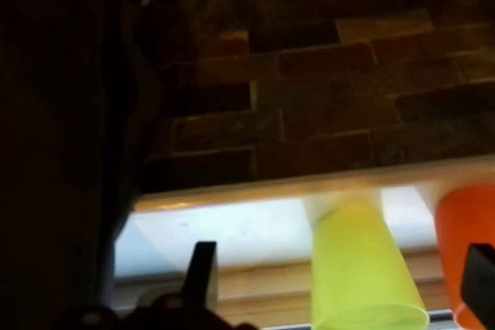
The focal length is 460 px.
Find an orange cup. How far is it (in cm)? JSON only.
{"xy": [482, 215], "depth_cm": 30.4}
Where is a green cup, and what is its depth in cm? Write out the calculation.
Position in the image: (382, 325)
Opposite edges: (312, 298), (403, 259)
Apparent size = sqrt((403 - 312)**2 + (298 - 259)**2) = 99 px
Physical size ~ 6.9 cm
Depth = focal length * physical size / apparent size = 460 * 6.9 / 99 = 32.1 cm
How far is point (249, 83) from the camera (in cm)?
45.6
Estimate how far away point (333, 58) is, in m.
0.47
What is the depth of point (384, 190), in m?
0.33
